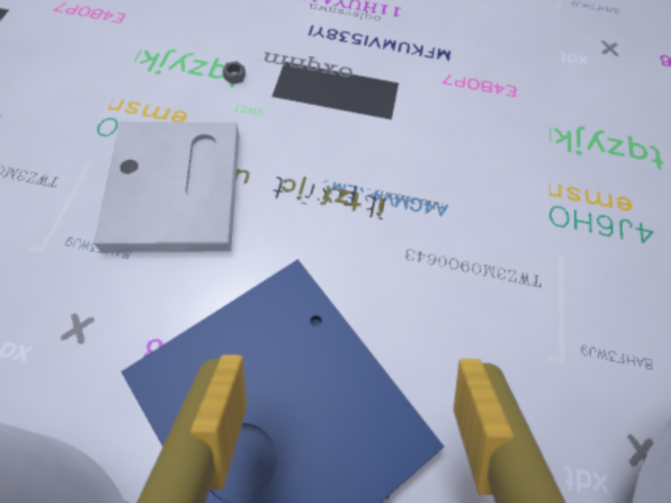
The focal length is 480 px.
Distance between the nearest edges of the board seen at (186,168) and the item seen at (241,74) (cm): 4.0 centimeters
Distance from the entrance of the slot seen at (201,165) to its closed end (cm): 0.4 centimeters
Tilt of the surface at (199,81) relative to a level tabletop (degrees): 0°
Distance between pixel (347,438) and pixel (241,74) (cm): 22.7 centimeters
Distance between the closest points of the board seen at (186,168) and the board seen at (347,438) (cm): 2.8 centimeters
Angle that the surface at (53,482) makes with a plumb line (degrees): 1°
